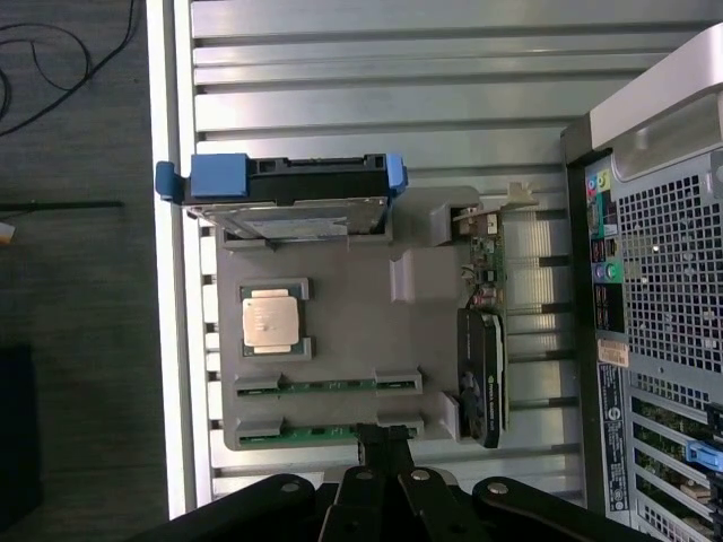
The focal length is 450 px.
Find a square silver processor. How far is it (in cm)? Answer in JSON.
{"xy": [270, 318], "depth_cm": 34.6}
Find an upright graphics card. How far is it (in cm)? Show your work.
Location: (482, 340)
Edges: (481, 311), (481, 445)
Size in pixels = 445 − 311 = 134 px
True size ≈ 9.2 cm
Depth = focal length × true size / size in pixels = 450 × 9.2 / 134 = 30.9 cm
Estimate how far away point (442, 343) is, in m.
0.36
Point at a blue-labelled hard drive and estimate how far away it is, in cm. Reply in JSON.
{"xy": [282, 192], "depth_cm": 21.5}
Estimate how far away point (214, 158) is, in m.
0.21
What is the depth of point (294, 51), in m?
0.38
